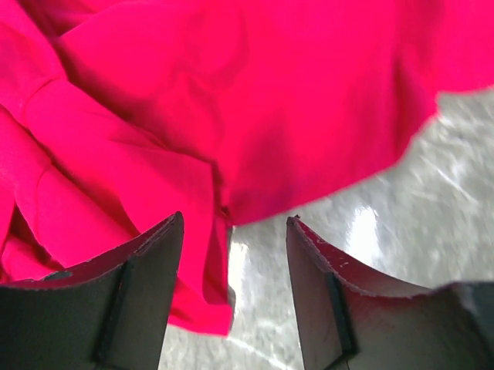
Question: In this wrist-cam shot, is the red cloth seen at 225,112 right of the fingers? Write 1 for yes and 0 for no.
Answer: 0

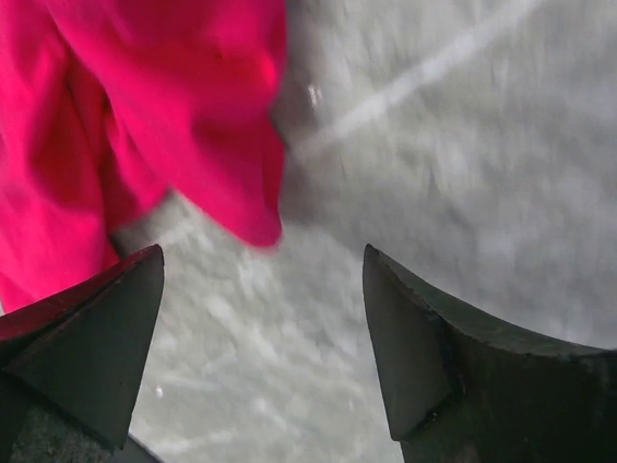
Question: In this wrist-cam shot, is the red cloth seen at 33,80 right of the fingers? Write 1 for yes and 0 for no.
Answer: 0

